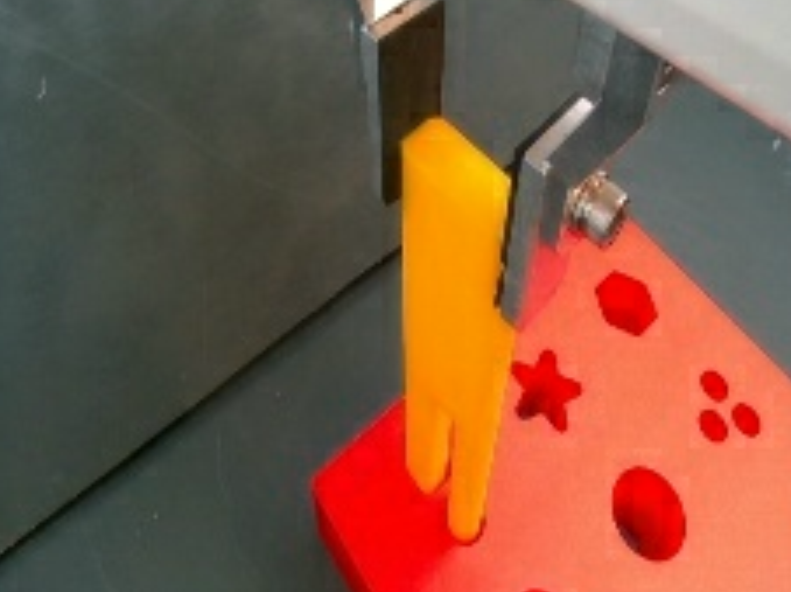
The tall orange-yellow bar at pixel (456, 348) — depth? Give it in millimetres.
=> About 179 mm from the camera.
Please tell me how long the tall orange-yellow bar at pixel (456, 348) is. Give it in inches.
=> Around 5.6 in long.
